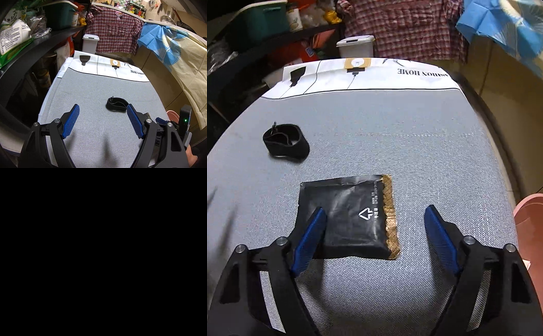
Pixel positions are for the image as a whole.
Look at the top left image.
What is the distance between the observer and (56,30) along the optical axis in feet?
0.893

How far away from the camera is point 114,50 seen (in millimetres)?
1123

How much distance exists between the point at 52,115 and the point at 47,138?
0.064 m

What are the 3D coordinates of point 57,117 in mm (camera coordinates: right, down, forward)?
(-116, 83, 163)

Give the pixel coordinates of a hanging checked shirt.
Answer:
(113, 30)

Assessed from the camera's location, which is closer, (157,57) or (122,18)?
(157,57)

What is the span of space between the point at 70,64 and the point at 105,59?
17.9cm

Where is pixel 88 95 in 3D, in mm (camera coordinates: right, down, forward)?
(-48, 37, 248)

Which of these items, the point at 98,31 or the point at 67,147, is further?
the point at 98,31

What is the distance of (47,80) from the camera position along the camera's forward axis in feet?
1.104

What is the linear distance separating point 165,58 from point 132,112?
0.712 metres

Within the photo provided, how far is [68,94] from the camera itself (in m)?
0.227

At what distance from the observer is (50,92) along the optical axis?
0.677 feet

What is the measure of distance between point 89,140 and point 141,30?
1282mm

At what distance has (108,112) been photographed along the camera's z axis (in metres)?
0.225

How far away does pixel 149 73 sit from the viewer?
81.1cm

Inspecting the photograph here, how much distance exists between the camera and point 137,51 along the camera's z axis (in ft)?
3.499

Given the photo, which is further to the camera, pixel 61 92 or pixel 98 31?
pixel 98 31
